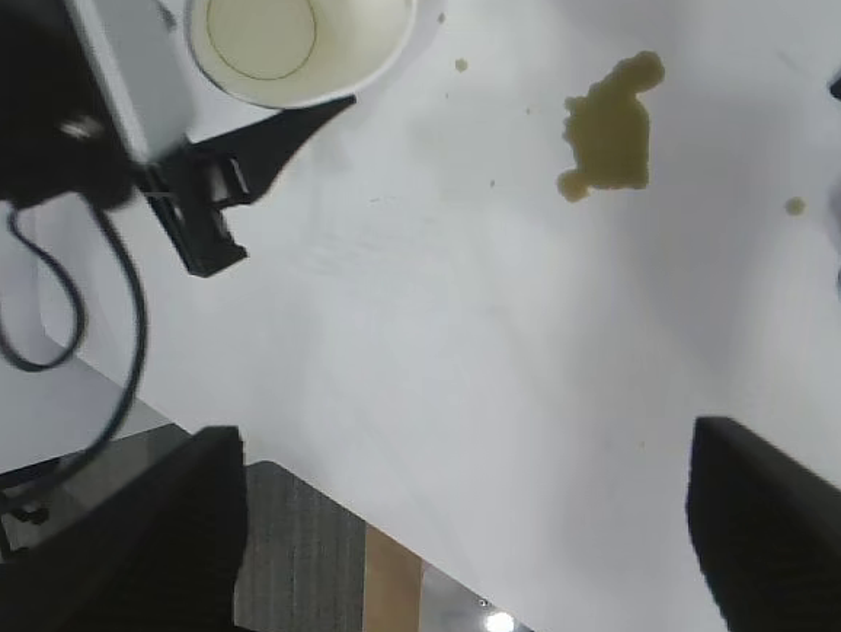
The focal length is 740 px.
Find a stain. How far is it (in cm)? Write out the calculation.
Position in the image: (611, 125)
Opposite edges: (605, 188), (617, 64)
Size in the image = sqrt((617 - 605)**2 + (188 - 64)**2) = 125 px
Physical size ~ 5.5 cm
Distance = focal length * physical size / size in the image = 740 * 5.5 / 125 = 32.6 cm
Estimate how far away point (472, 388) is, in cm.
40.8
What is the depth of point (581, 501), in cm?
36.9
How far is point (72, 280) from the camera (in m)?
0.72
